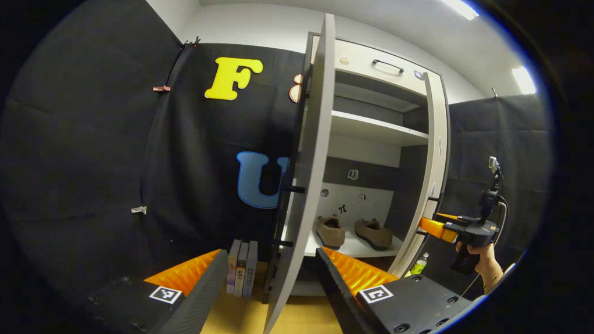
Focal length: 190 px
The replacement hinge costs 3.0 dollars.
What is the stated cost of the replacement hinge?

The stated cost of the replacement hinge is 3.0 dollars.

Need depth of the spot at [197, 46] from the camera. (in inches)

Around 31.8 inches.

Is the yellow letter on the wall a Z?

No, it is not.

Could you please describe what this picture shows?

The picture shows an open cabinet with a pair of brown shoes on a shelf, set against black-covered walls with colourful letters, with a gripper in the foreground and another hand-held gripper at the right.

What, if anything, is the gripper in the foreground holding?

The gripper in the foreground does not appear to be holding anything.

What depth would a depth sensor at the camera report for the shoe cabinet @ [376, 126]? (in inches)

Around 22.3 inches.

